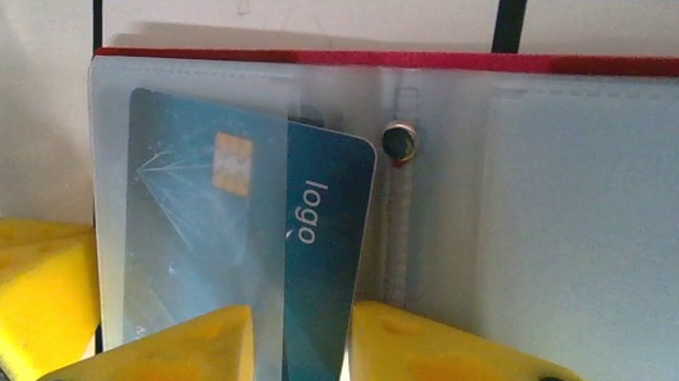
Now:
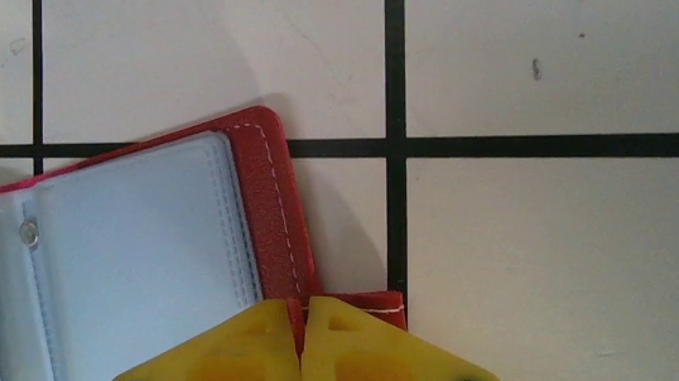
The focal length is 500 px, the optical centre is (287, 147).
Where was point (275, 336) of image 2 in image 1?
on the gripper
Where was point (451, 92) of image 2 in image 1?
out of view
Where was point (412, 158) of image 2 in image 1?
out of view
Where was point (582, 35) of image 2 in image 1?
out of view
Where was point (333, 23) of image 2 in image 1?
out of view
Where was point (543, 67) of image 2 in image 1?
out of view
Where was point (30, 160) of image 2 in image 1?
out of view
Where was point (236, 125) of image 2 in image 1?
out of view
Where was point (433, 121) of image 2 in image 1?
out of view
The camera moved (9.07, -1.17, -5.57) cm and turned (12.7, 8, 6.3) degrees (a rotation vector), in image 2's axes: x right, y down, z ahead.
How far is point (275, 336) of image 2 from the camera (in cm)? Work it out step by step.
Match in image 1: it moves with the camera, so can't triangulate
Depth by eye ≈ 7.7 cm
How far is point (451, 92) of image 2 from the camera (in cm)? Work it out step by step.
Match in image 1: out of view, so can't triangulate
Depth by eye ≈ 9.2 cm
